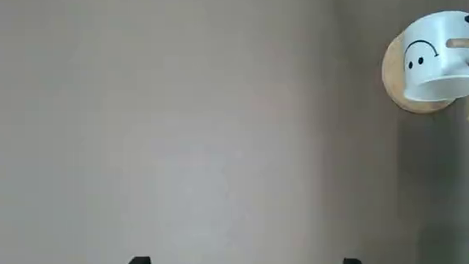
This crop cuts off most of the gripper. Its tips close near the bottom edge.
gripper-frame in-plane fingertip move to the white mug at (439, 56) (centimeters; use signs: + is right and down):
[20.5, -13.6]
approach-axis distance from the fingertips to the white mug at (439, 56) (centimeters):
24.9
